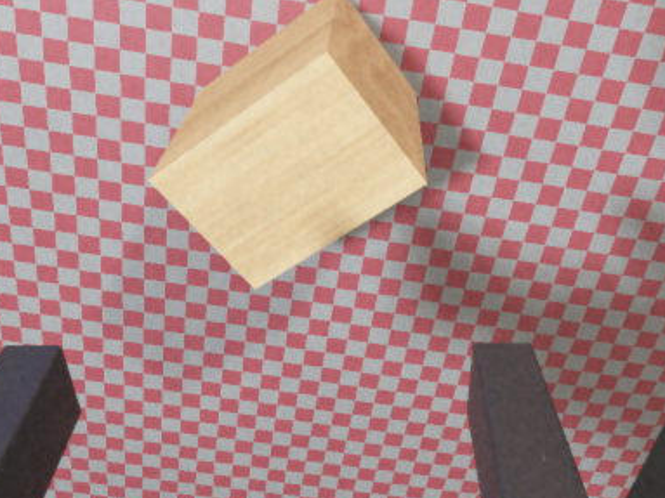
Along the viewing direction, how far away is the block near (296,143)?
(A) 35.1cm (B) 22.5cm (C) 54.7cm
B
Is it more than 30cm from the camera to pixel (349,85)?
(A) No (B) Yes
A
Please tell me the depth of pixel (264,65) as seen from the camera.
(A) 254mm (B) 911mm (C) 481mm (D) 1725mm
A
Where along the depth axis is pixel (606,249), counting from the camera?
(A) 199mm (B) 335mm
B
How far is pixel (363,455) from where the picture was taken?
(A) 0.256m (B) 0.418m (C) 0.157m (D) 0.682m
B
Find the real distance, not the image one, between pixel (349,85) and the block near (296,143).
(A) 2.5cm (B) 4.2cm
A
